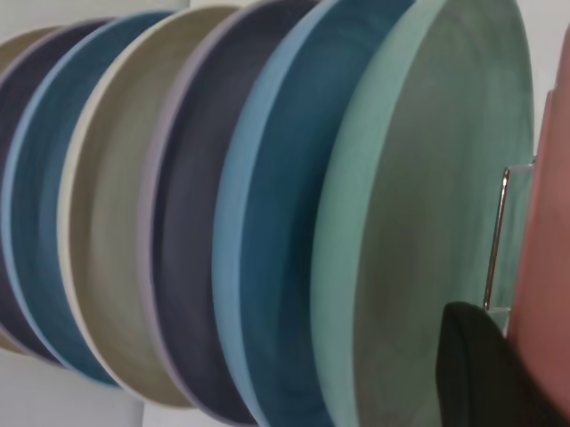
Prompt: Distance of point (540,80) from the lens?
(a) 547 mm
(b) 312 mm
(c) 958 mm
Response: (b)

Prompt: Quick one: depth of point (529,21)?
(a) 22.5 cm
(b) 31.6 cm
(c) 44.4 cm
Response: (b)

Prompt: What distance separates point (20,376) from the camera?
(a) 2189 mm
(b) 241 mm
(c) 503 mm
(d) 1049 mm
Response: (c)

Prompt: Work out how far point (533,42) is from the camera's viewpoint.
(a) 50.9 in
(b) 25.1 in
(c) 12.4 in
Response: (c)

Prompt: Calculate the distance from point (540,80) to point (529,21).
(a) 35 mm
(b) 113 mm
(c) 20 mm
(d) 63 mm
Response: (a)

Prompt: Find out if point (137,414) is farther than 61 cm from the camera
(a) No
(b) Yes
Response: (a)

